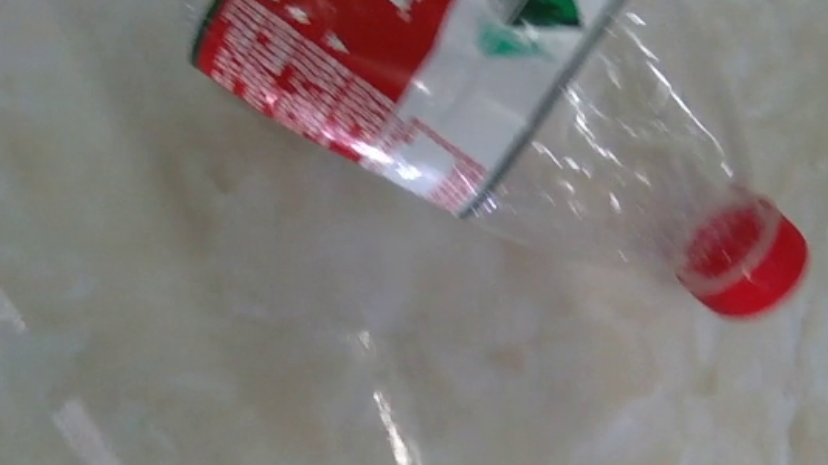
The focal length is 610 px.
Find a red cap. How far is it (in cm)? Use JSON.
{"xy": [749, 254], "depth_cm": 15.6}
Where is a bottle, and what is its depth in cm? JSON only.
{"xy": [529, 86], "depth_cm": 12.9}
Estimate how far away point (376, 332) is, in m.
0.178
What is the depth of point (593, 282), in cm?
19.4
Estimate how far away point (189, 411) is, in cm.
16.9
